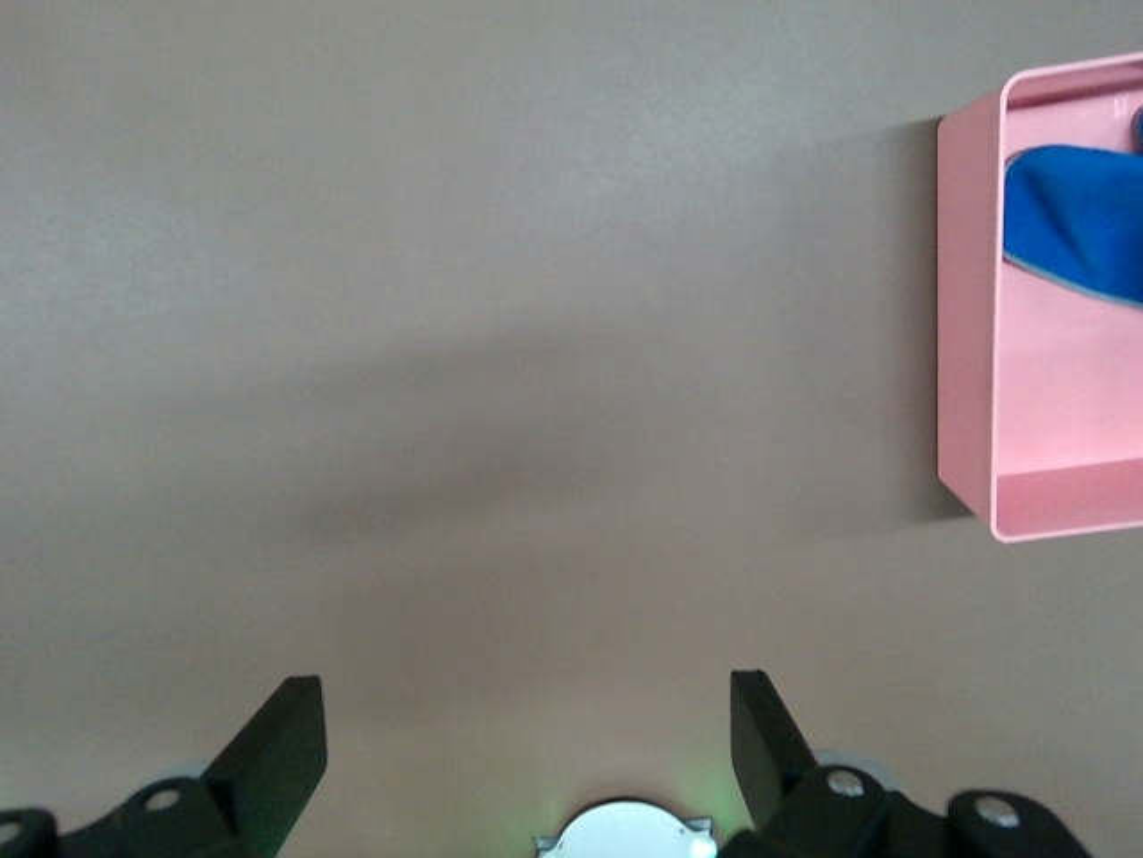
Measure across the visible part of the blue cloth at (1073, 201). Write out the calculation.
Actual size ≈ 10.9 cm
Edges: (1073, 147), (1073, 286)
Size in the image = 286 - 147 = 139 px
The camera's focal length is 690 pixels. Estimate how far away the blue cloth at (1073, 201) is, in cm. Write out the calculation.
Distance from the camera = focal length × actual size / size in the image = 690 × 10.9 / 139 = 54.1 cm
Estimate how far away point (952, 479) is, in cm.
57.5
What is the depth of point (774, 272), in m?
0.559
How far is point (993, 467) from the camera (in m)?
0.501
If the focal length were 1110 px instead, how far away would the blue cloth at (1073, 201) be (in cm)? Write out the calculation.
Distance from the camera = focal length × actual size / size in the image = 1110 × 10.9 / 139 = 87.0 cm
